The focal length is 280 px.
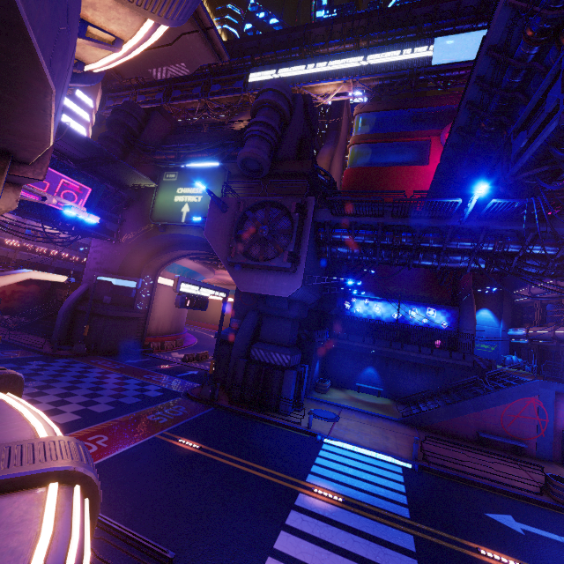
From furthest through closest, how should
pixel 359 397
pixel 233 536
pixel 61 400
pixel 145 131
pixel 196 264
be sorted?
pixel 196 264, pixel 145 131, pixel 359 397, pixel 61 400, pixel 233 536

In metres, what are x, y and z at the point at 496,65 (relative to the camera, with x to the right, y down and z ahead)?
(9.58, -9.66, 12.59)

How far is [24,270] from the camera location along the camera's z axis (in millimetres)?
5648

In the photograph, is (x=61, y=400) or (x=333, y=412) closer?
(x=61, y=400)

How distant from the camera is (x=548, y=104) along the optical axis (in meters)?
10.2

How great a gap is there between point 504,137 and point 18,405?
63.4ft

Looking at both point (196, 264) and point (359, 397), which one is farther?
point (196, 264)

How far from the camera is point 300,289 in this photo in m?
16.9

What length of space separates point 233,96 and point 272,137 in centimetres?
3196

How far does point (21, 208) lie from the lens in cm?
2062

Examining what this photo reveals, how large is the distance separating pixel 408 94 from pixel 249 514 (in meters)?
86.1

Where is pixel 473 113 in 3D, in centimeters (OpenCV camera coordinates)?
(1043, -919, 1535)

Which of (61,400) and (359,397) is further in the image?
(359,397)

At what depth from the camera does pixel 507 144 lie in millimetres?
13789

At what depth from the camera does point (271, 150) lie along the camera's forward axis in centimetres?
2248

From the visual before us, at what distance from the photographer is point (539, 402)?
17531 mm

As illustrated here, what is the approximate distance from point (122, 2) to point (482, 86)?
1666 centimetres

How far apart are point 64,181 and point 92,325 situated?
13128 mm

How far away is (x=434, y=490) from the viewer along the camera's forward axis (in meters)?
12.0

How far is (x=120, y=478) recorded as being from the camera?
9.48 m

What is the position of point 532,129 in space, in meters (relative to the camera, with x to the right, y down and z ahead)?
(10.12, -6.17, 11.38)

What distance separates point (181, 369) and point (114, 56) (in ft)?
84.6

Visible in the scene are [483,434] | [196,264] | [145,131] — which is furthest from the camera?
[196,264]
